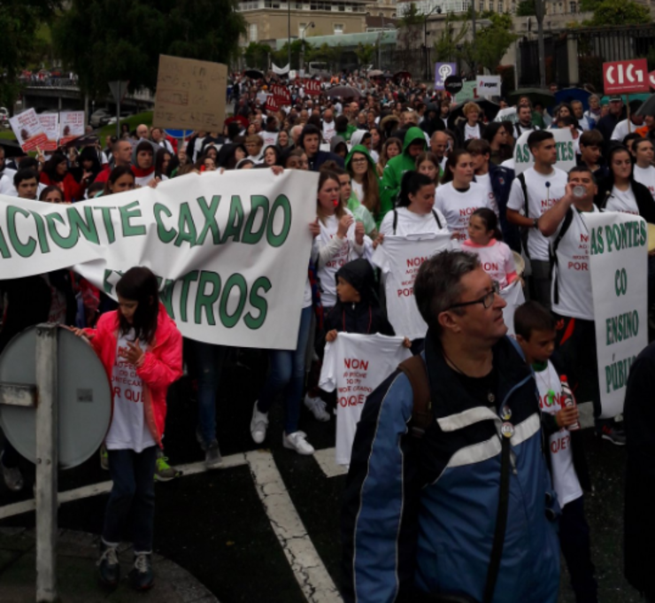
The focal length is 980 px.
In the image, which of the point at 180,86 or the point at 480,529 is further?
the point at 180,86

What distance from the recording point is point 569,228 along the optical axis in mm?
6535

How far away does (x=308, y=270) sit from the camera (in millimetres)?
6398

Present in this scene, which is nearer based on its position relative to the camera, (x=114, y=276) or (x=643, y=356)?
(x=643, y=356)

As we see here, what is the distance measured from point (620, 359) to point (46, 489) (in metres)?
3.59

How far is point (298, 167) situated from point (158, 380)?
397 centimetres

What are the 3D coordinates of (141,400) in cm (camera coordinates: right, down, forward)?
(-86, 46, 453)

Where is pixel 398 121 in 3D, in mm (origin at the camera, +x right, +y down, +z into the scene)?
(1060, -2673, 14562)

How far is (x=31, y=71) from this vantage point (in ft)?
246

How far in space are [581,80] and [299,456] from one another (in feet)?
101

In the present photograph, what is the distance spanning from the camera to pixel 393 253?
668 cm

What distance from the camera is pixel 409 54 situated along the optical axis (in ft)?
244

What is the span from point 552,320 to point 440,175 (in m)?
5.92

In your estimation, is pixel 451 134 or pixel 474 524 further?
pixel 451 134

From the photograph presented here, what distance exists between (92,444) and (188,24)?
3838 centimetres

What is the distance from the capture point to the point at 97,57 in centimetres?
3888

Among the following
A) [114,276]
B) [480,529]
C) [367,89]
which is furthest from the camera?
[367,89]

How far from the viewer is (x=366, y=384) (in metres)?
5.73

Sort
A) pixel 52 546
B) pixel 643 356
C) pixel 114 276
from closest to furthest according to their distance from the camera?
1. pixel 643 356
2. pixel 52 546
3. pixel 114 276

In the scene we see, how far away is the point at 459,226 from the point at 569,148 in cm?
243

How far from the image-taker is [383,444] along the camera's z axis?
2645mm

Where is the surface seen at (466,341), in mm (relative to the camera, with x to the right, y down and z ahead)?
(396, 114, 2799)

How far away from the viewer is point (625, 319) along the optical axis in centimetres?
613
